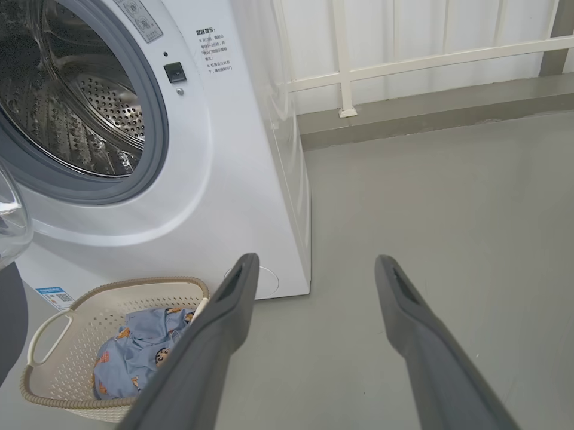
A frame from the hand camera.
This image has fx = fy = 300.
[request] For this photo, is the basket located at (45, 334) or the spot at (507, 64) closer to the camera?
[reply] the basket located at (45, 334)
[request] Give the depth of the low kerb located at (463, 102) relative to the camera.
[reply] 98.0 cm
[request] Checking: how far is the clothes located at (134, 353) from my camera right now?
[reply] 48.2 cm
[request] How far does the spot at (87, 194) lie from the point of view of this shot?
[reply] 45.1 cm
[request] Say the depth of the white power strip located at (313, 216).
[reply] not in view
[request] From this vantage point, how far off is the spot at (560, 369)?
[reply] 37.3 cm
